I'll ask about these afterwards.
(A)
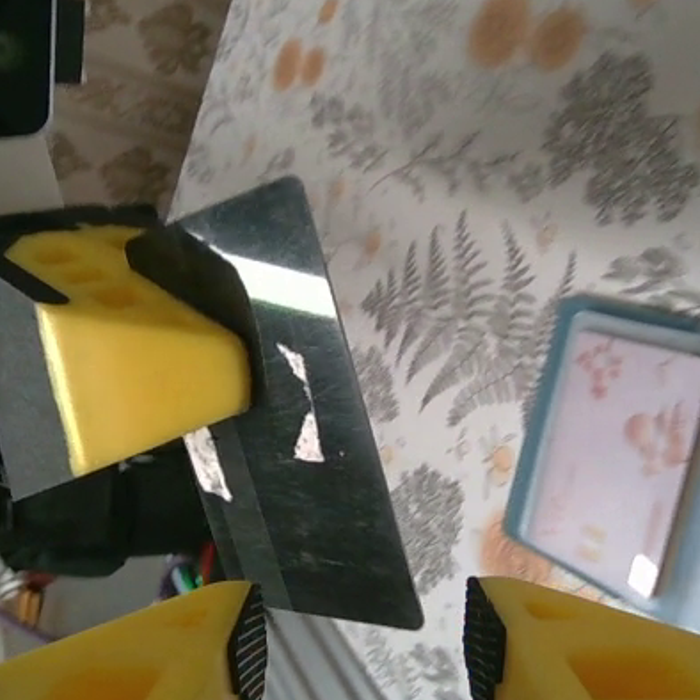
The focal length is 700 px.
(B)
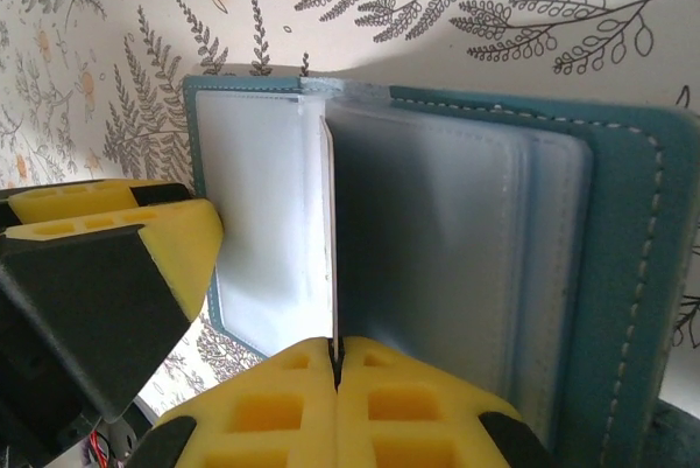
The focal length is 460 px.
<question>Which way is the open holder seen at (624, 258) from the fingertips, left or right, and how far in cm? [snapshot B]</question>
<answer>right 5.1 cm</answer>
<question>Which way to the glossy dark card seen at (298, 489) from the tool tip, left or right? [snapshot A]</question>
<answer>left</answer>
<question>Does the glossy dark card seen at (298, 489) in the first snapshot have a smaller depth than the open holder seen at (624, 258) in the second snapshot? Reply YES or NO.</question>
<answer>NO</answer>
